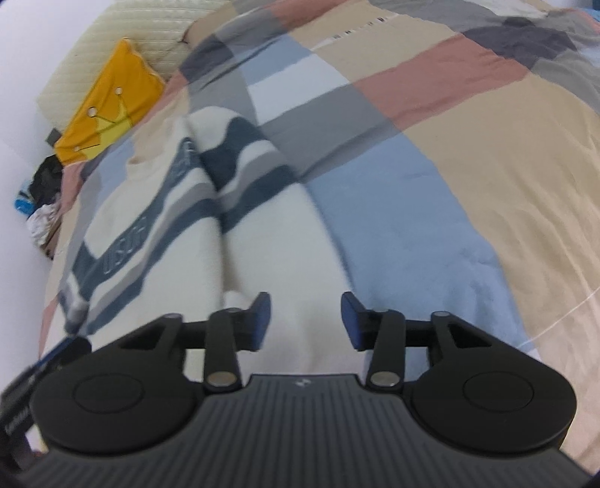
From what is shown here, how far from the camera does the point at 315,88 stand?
1.389 feet

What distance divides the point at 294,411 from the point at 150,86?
43.94 inches

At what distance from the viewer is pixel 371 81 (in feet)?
1.224

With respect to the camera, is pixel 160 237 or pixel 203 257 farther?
pixel 160 237

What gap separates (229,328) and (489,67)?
1.410 feet

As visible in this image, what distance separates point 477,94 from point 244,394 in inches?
14.84

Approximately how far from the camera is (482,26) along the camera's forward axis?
0.317 metres

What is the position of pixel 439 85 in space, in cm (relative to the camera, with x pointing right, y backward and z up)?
(18.0, -30.6, 19.7)

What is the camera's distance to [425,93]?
31.0cm

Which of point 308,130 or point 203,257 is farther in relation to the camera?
point 308,130

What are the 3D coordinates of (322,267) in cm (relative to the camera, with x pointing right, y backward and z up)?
(1.4, -23.1, -3.0)

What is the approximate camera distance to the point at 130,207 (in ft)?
1.548

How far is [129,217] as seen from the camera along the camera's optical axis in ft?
1.496

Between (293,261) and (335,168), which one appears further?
(335,168)

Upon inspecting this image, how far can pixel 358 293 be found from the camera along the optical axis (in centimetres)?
21.7

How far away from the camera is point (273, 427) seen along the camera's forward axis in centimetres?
4.1

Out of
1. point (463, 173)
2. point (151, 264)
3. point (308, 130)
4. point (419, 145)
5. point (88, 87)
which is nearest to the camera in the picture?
point (463, 173)

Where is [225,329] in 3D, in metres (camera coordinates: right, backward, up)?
(-0.024, -0.078, -0.029)

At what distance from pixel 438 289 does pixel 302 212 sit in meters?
0.140

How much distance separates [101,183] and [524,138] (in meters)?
1.003

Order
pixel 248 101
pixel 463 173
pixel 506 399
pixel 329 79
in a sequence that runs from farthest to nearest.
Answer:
pixel 248 101, pixel 329 79, pixel 463 173, pixel 506 399

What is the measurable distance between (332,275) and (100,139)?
110.5 centimetres

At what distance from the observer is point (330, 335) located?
20.9 centimetres
